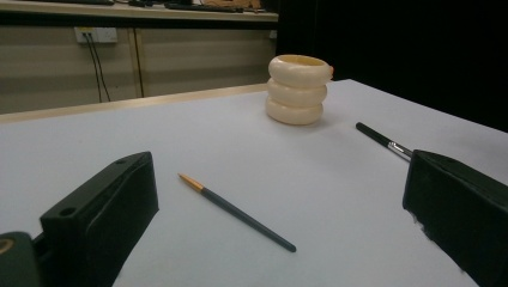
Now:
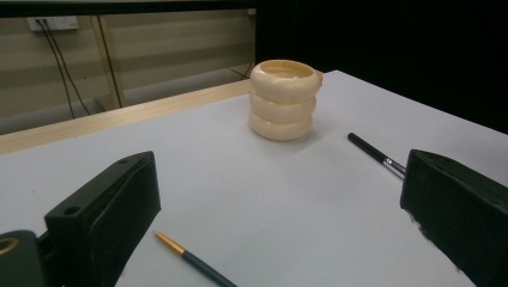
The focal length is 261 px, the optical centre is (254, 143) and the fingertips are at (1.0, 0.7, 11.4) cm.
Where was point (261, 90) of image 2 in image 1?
[279, 76]
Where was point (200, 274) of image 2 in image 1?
[216, 206]
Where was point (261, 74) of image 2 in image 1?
[279, 63]
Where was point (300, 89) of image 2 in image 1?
[312, 75]
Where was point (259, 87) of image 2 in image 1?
[277, 74]
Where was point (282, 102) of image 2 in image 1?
[296, 87]
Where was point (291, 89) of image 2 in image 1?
[305, 74]
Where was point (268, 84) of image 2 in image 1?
[285, 70]
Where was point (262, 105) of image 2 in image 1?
[279, 91]
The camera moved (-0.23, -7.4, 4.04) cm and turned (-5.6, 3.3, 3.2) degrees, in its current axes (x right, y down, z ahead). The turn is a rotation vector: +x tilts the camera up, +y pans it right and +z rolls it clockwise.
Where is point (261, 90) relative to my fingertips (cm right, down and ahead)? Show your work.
In image 1: (279, 76)
Lens distortion: small
With the camera's turn undone = (279, 76) rotated by (5.6, -3.3, -3.2) degrees = (260, 47)
Disparity in y = 47 − 90 = -43 px
Pixels from centre = 47 − 143 = -96 px
Depth = (focal length × move down − pixels from centre × move ahead) / disparity = (261 × (-7.4) − (-96) × 4.04) / (-43) = (-1931.4 − (-387.84)) / (-43) = -1543.56 / (-43) = 35.9 cm
Right of the camera = (x − centre x) × depth / focal length = (261 − 254) × 35.9 / 261 = 1.0 cm
Down from the camera = (y − centre y) × depth / focal length = (90 − 143) × 35.9 / 261 = -7.3 cm
From the fingertips = (right, down, depth) − fingertips = (1.0, -7.3, 35.9) − (1.0, 0.7, 11.4) = (0.0, -8.0, 24.5) cm
Between the fingers? no
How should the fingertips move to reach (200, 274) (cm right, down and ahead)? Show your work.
In image 1: (216, 206)
Lens distortion: small
With the camera's turn undone = (216, 206) rotated by (5.6, -3.3, -3.2) degrees = (204, 182)
Disparity in y = 182 − 274 = -92 px
Pixels from centre = 182 − 143 = 39 px
Depth = (focal length × move down − pixels from centre × move ahead) / disparity = (261 × (-7.4) − 39 × 4.04) / (-92) = (-1931.4 − 157.56) / (-92) = -2088.96 / (-92) = 22.7 cm
Right of the camera = (x − centre x) × depth / focal length = (200 − 254) × 22.7 / 261 = -4.7 cm
Down from the camera = (y − centre y) × depth / focal length = (274 − 143) × 22.7 / 261 = 11.4 cm
From the fingertips = (right, down, depth) − fingertips = (-4.7, 11.4, 22.7) − (1.0, 0.7, 11.4) = (-5.7, 10.7, 11.3) cm
Between the fingers? no
